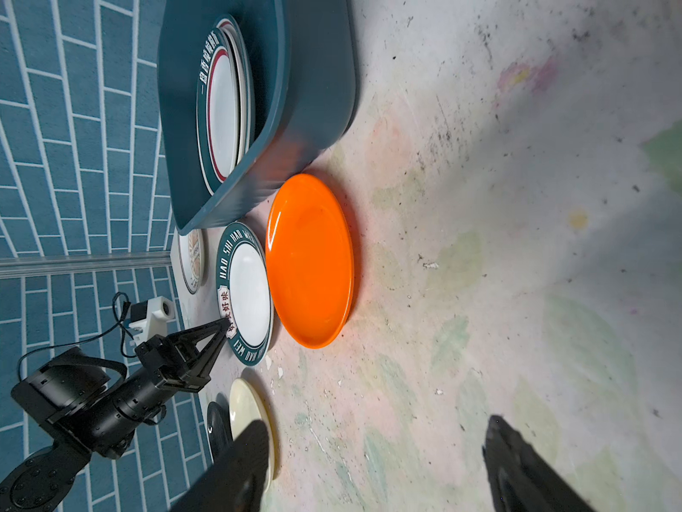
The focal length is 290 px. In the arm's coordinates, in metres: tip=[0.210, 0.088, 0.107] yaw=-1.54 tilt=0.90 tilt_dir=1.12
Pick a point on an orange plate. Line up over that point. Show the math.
Orange plate: pixel (309, 249)
Going straight down, the gripper lands at: (502, 351)
Error right in the image ≈ -0.185 m
Error up in the image ≈ 0.049 m
Image right, in the arm's axes = (cos(yaw), sin(yaw)) = (cos(-1.54), sin(-1.54)) = (0.031, -1.000)
Image up, in the arm's axes = (-sin(yaw), cos(yaw)) = (1.000, 0.031)
Move = error right × image right + error up × image up = -0.185 × (0.031, -1.000) + 0.049 × (1.000, 0.031) = (0.043, 0.187) m
Target = tip + move = (0.210, 0.088) + (0.043, 0.187) = (0.253, 0.275) m
Length of the move = √(0.043² + 0.187²) = 0.192 m
Lined up before moving (within 0.02 m)? 0.192 ≥ 0.02, so no
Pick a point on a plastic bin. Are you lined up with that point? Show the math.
Plastic bin: pixel (295, 34)
Going straight down, the gripper lands at: (502, 351)
Error right in the image ≈ -0.095 m
Error up in the image ≈ 0.170 m
Image right, in the arm's axes = (cos(yaw), sin(yaw)) = (cos(-1.54), sin(-1.54)) = (0.031, -1.000)
Image up, in the arm's axes = (-sin(yaw), cos(yaw)) = (1.000, 0.031)
Move = error right × image right + error up × image up = -0.095 × (0.031, -1.000) + 0.170 × (1.000, 0.031) = (0.167, 0.100) m
Target = tip + move = (0.210, 0.088) + (0.167, 0.100) = (0.377, 0.188) m
Length of the move = √(0.167² + 0.100²) = 0.195 m
Lined up (within 0.02 m)? 0.195 ≥ 0.02, so no
